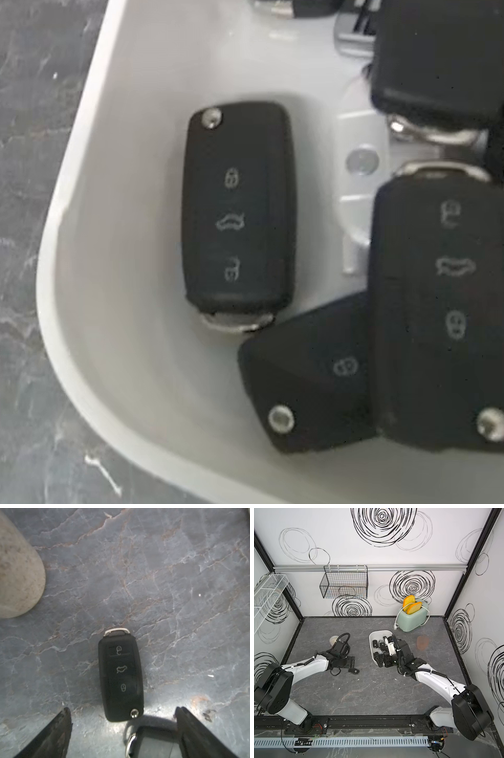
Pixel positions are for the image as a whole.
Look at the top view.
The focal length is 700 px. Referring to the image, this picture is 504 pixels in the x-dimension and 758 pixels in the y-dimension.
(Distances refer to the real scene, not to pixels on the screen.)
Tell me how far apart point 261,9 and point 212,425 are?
133 millimetres

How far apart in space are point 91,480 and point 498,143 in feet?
0.493

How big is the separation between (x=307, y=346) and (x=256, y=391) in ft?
0.060

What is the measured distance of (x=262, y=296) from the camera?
0.224 metres

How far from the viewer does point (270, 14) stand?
260 millimetres

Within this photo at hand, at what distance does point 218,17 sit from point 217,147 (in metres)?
0.050

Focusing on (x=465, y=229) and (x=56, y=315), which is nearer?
(x=56, y=315)

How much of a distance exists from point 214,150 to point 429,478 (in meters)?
0.103

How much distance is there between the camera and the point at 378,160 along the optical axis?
0.759 feet

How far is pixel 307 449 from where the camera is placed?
0.213m

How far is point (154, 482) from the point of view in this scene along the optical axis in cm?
22.8

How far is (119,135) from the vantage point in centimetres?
20.8

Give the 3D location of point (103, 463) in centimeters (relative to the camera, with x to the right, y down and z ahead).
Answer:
(-4.8, 6.4, 23.2)

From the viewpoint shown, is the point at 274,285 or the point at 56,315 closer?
the point at 56,315

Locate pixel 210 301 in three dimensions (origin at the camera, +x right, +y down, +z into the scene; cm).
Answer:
(-1.4, 1.4, 22.6)

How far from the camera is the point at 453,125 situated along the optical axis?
21.9cm

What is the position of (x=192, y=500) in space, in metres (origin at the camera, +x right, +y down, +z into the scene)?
(-0.020, 0.069, 0.226)

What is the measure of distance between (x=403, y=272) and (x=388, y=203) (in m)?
0.018

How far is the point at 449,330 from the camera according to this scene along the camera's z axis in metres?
0.199

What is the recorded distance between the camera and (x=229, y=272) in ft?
0.736
